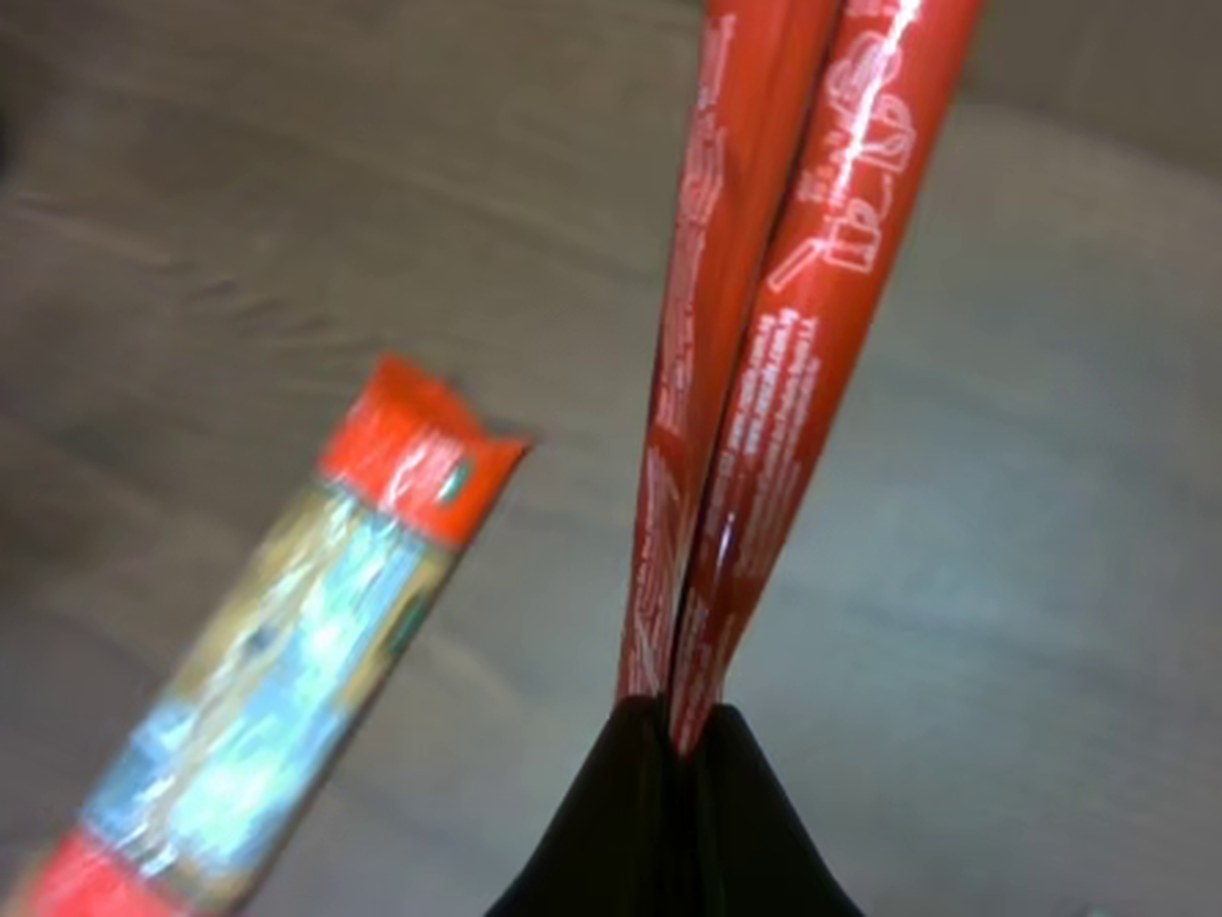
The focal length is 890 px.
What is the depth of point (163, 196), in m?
0.506
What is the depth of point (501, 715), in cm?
41.3
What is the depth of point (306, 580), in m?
0.402
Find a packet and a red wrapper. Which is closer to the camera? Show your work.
Packet: at (168, 846), depth ≈ 38.1 cm
Red wrapper: at (896, 122), depth ≈ 6.8 cm
Comparison: 6.8 < 38.1
Answer: red wrapper
